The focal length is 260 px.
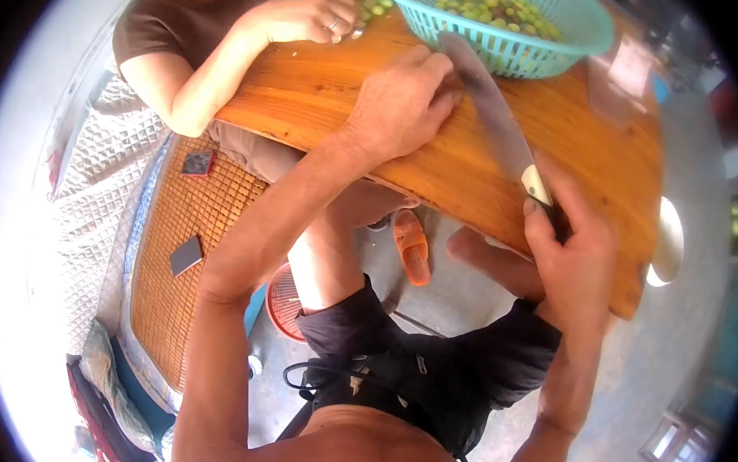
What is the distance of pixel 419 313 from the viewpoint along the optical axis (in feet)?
2.829

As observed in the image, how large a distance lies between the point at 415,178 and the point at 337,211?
0.552 ft

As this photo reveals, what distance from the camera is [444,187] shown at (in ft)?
0.789

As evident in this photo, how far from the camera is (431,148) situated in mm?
247

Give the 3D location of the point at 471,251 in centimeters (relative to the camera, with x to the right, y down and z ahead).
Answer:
(23.9, 4.5, 56.9)

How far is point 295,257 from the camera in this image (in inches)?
14.70

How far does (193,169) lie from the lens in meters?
0.994

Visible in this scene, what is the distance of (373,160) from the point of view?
8.85 inches

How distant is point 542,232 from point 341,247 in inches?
11.29

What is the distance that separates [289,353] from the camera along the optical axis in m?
0.958

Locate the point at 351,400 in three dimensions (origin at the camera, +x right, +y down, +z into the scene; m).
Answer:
(-0.030, 0.279, 0.360)

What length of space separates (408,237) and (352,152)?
25.99 inches

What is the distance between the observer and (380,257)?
92.6 cm

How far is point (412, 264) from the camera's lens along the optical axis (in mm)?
872

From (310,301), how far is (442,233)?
0.583 metres

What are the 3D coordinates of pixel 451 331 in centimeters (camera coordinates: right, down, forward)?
(29.5, 35.3, 83.2)
